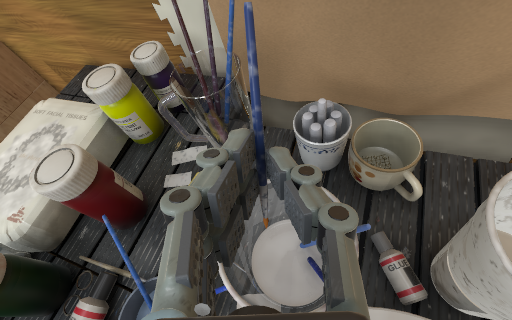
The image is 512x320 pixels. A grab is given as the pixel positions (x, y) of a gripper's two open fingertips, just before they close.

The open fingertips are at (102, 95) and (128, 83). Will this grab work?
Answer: No

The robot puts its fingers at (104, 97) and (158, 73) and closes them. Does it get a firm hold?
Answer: No

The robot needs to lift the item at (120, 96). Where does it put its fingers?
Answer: [[91, 110], [138, 77]]

